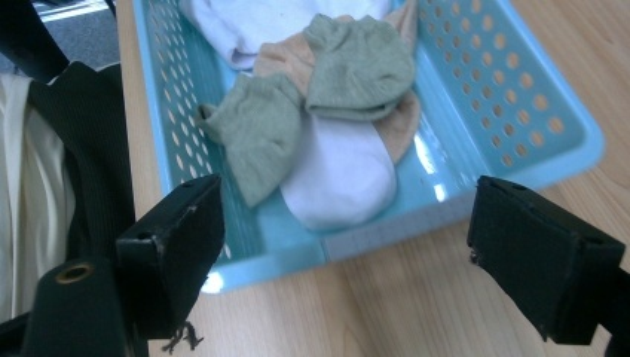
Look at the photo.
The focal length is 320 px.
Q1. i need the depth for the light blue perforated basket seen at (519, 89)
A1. Looks like 19 cm.

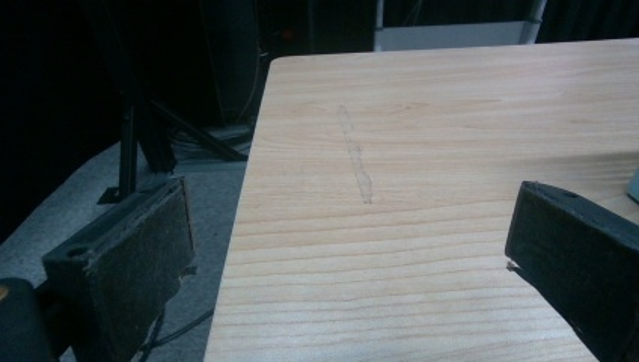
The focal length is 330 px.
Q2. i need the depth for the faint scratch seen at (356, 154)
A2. Looks like 25 cm.

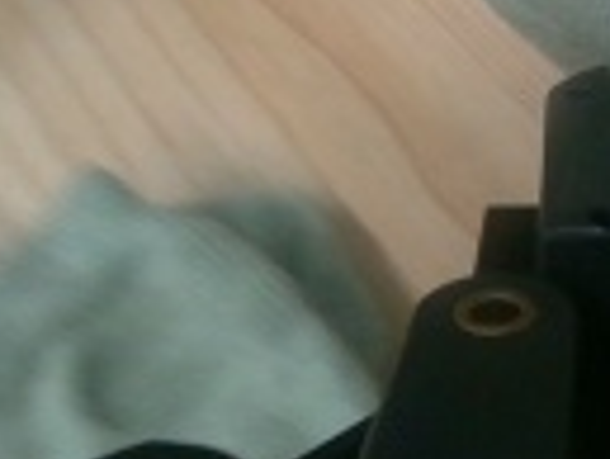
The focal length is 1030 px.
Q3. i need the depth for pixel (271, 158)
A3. Looks like 17 cm.

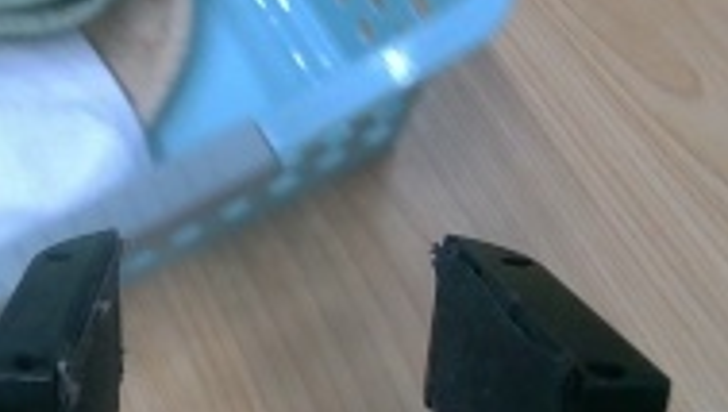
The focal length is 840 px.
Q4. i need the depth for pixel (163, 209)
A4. Looks like 16 cm.

